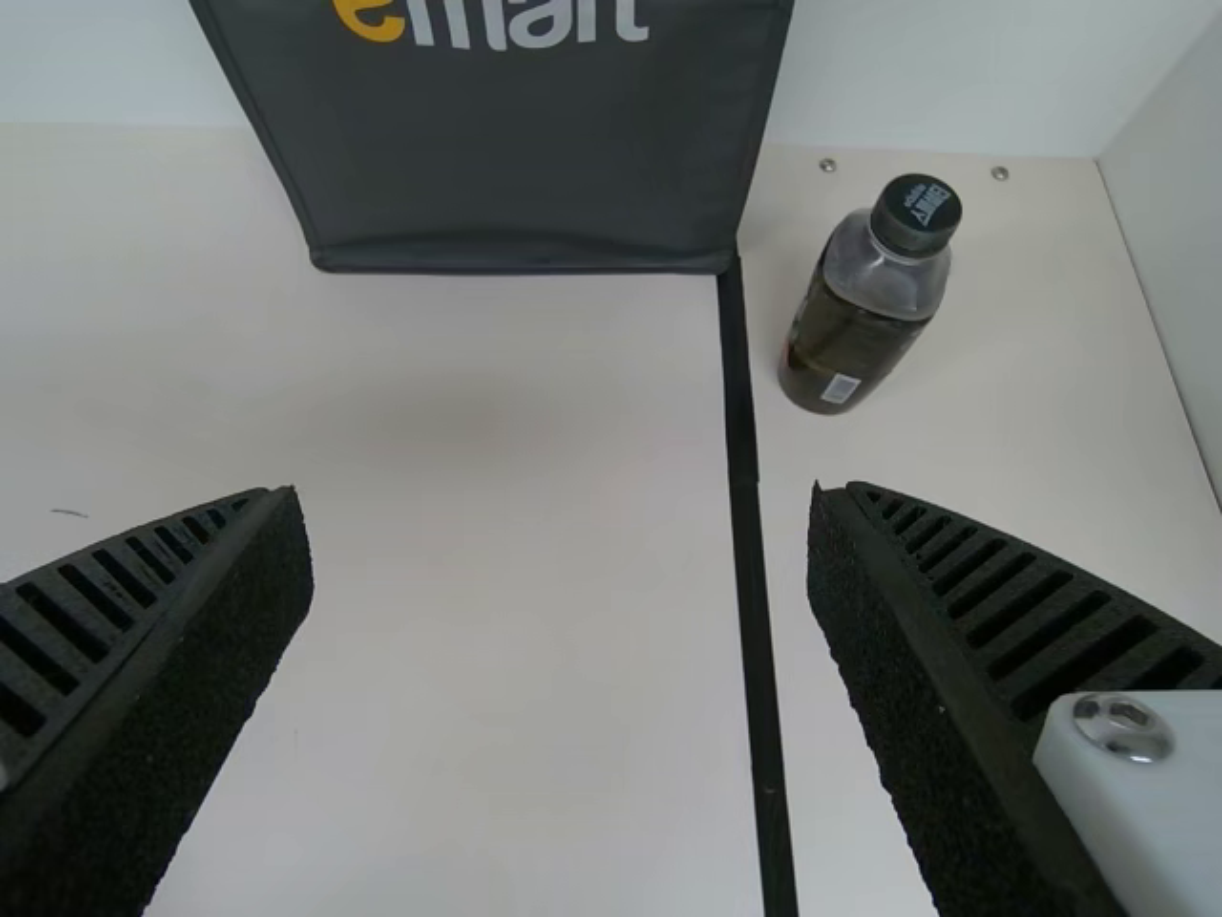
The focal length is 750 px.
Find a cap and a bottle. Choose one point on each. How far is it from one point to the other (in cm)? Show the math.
Cap: at (919, 211), depth ~ 35.5 cm
Bottle: at (875, 291), depth ~ 38.1 cm
Difference across the image ~ 3.5 cm
Depth difference = 38.1 - 35.5 = 2.6 cm
Total distance = sqrt(difference across the image**2 + depth difference**2) = sqrt(3.5**2 + 2.6**2) = 4.4 cm
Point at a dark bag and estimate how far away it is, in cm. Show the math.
Pixel: (443, 134)
Edges: (260, 136), (760, 136)
Apparent size = 760 - 260 = 500 px
True size ~ 28.8 cm
Depth = focal length * true size / apparent size = 750 * 28.8 / 500 = 43.2 cm
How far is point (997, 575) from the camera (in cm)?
8.8
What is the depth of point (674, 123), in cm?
41.5
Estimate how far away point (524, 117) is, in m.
0.41
